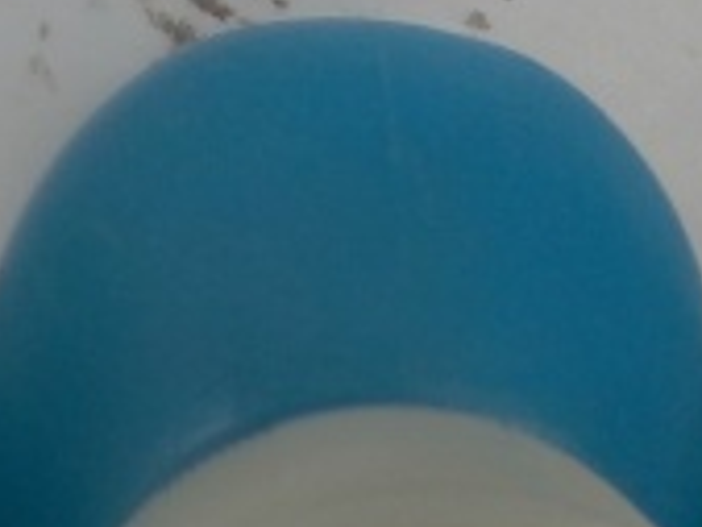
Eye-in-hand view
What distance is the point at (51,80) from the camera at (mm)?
239 mm from the camera.
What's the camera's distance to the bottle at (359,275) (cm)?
That's 8.2 cm.
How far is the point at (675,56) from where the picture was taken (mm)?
It's roughly 259 mm from the lens.
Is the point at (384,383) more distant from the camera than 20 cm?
nope
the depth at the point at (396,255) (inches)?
The point at (396,255) sits about 3.3 in away.
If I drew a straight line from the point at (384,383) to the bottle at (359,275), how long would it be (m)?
That's roughly 0.010 m.
